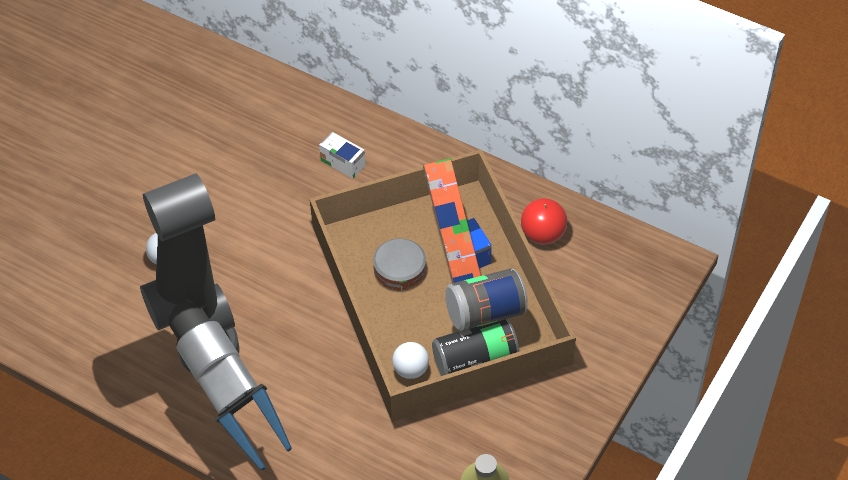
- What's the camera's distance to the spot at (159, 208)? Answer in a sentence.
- Seen from the camera, the spot at (159, 208) lies at a depth of 2.27 meters.
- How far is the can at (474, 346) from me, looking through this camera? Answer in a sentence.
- The can at (474, 346) appears at a camera distance of 2.53 meters.
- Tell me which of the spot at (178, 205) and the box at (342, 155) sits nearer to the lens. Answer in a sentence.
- Looking at the spot at (178, 205) and the box at (342, 155), what sits nearer the lens is the spot at (178, 205).
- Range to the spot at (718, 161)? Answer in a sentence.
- From the lens, the spot at (718, 161) is about 2.60 meters away.
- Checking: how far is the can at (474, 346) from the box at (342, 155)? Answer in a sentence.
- Measured point to point, the can at (474, 346) and the box at (342, 155) are 0.45 meters apart.
